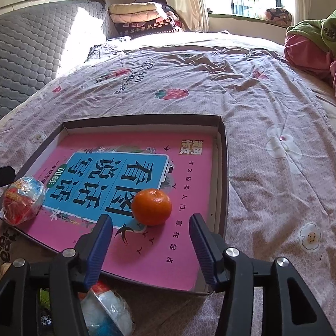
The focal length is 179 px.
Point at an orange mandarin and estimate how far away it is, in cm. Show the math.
Location: (152, 206)
Edges: (131, 207), (172, 207)
Size in the image = 172 - 131 = 41 px
Physical size: about 3.8 cm
Depth = focal length * physical size / size in the image = 179 * 3.8 / 41 = 16.6 cm
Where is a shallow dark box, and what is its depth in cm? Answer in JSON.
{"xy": [224, 154], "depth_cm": 19.2}
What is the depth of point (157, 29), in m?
1.353
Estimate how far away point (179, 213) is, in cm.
17.7
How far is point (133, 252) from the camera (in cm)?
15.6
